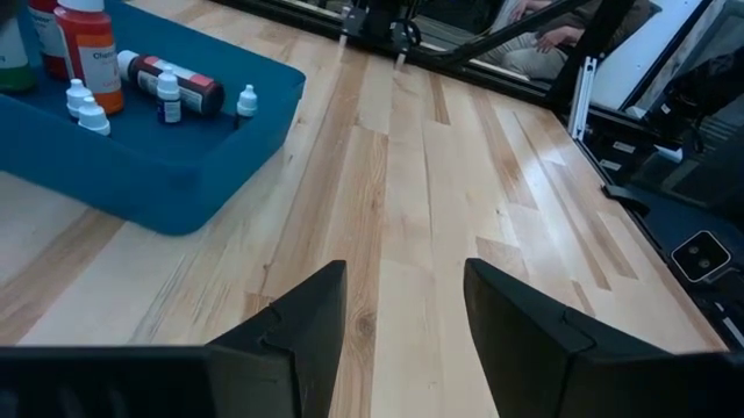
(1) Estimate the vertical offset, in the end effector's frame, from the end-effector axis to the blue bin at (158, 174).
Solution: Up by 0.2 in
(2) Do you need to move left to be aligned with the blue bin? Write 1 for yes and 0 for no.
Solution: 1
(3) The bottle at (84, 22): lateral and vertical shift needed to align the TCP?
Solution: Left by 8.7 in, then up by 3.7 in
